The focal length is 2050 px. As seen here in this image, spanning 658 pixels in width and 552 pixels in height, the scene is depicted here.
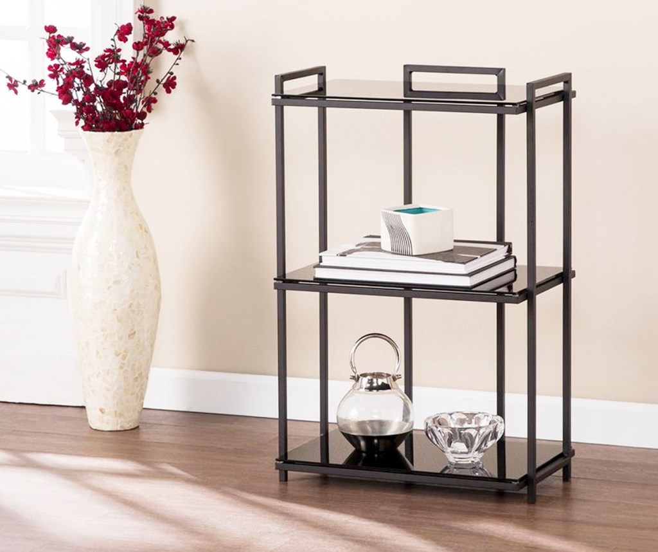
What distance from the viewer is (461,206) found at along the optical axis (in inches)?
217

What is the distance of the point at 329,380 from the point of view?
584 centimetres

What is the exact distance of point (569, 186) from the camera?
4874 millimetres

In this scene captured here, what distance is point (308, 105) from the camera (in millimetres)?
4757

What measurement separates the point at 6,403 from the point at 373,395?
5.66ft

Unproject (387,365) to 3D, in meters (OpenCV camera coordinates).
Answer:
(0.16, 0.25, 5.74)

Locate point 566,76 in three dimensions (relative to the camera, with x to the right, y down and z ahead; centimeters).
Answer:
(55, -47, 480)

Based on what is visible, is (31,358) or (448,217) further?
(31,358)

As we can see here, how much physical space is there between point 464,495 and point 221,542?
2.36 ft

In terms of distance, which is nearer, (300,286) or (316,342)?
(300,286)

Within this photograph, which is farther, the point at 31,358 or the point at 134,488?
the point at 31,358

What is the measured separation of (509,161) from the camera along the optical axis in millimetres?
5419

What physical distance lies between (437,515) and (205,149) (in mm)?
1666

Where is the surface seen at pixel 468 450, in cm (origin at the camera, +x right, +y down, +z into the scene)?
(33, 41, 482)

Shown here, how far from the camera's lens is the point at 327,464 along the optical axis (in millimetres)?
4898

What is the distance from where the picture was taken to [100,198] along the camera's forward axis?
18.3 ft

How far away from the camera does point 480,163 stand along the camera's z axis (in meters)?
5.45

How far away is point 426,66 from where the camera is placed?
503 centimetres

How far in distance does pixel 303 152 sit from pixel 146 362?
73 cm

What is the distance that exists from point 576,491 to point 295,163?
4.52 ft

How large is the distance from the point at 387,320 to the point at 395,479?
37.5 inches
